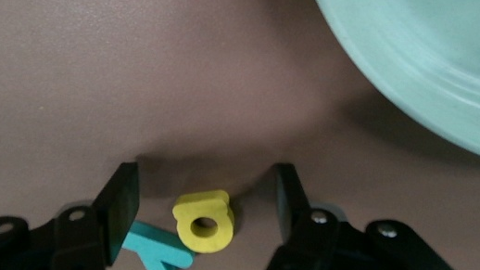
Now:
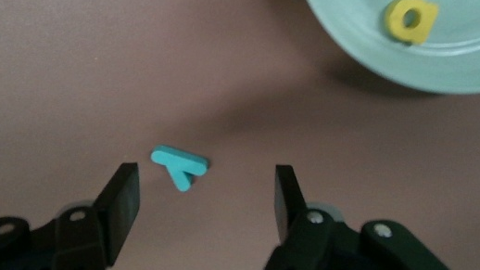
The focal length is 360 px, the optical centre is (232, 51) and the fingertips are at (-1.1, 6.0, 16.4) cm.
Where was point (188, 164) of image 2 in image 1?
[167, 251]
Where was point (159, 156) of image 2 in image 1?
[130, 239]
